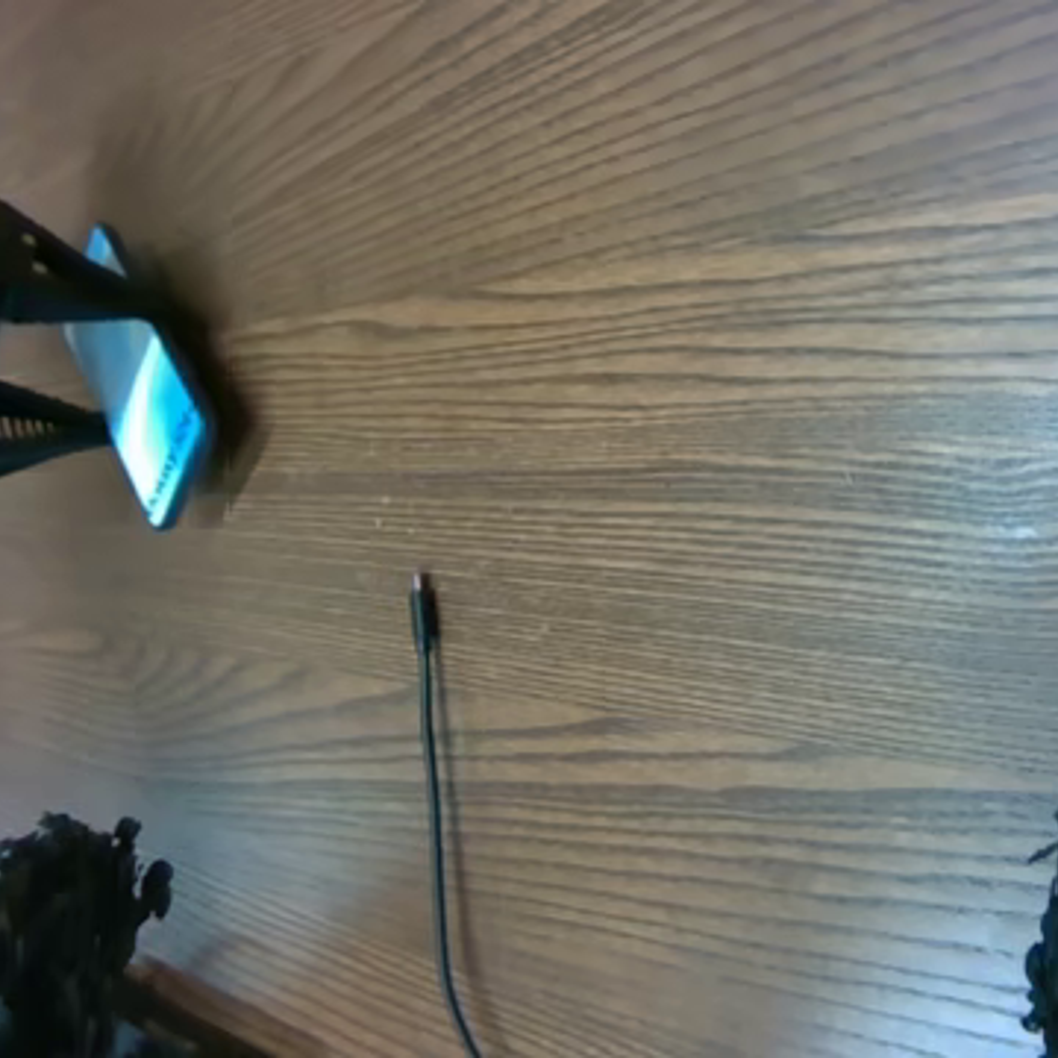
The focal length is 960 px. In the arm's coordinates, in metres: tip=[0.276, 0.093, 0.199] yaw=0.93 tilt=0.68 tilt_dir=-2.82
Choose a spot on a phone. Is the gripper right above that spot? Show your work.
Phone: pixel (124, 354)
Spot straight below the gripper: (1014, 613)
Error right in the image ≈ -0.401 m
Error up in the image ≈ 0.094 m
Image right, in the arm's axes = (cos(yaw), sin(yaw)) = (cos(0.93), sin(0.93)) = (0.598, 0.802)
Image up, in the arm's axes = (-sin(yaw), cos(yaw)) = (-0.802, 0.598)
Move = error right × image right + error up × image up = -0.401 × (0.598, 0.802) + 0.094 × (-0.802, 0.598) = (-0.315, -0.265) m
Target = tip + move = (0.276, 0.093) + (-0.315, -0.265) = (-0.039, -0.172) m
Distance to move = √((-0.315)² + (-0.265)²) = 0.412 m
Lined up (within 0.02 m)? 0.412 ≥ 0.02, so no
